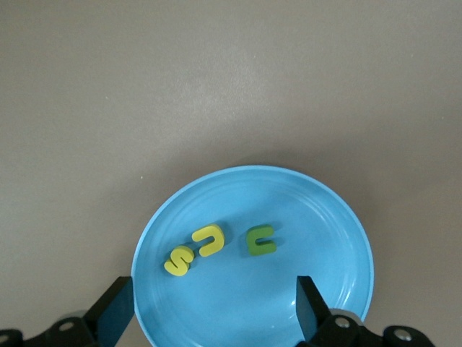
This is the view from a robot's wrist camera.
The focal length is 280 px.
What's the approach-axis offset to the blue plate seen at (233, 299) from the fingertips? 77mm
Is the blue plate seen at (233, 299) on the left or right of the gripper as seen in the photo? right
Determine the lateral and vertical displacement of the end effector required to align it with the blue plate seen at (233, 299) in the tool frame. right: 10mm and down: 53mm
